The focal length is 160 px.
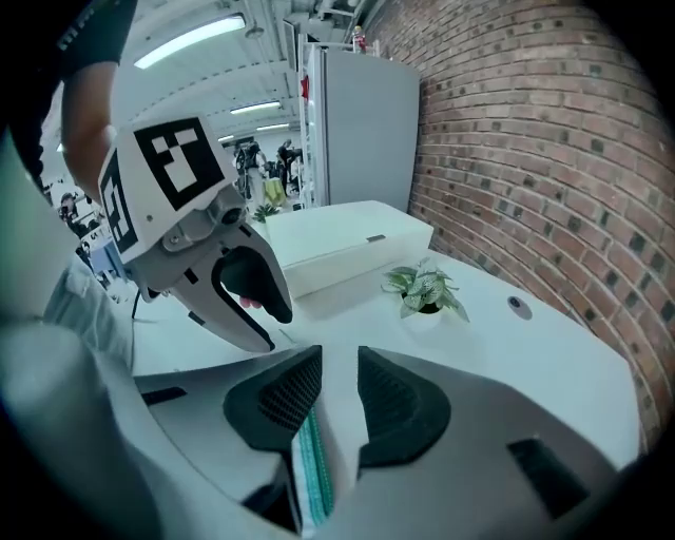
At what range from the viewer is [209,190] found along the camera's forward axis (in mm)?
85

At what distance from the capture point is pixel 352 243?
0.833ft

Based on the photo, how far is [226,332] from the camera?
3.94 inches

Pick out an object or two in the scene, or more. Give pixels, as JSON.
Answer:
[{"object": "teal zipper strip", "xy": [311, 468]}]

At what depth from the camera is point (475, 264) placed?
0.60 metres

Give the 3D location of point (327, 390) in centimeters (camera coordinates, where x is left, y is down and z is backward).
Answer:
(1.2, 12.1, -13.5)

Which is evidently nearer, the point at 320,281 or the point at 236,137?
the point at 320,281

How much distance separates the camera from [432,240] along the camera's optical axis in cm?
87.0

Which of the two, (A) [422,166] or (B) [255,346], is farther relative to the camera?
(A) [422,166]

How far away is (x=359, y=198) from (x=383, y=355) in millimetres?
894

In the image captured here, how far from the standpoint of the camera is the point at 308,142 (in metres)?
1.01

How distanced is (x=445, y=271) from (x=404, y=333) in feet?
0.60

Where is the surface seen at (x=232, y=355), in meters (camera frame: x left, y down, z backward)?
(0.131, 0.107, -0.159)

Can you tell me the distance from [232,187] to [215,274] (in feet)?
0.23

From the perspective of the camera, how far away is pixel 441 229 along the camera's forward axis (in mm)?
784

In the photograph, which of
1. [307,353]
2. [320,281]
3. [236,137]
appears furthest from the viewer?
[236,137]

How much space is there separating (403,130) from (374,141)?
187mm

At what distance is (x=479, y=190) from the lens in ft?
1.65
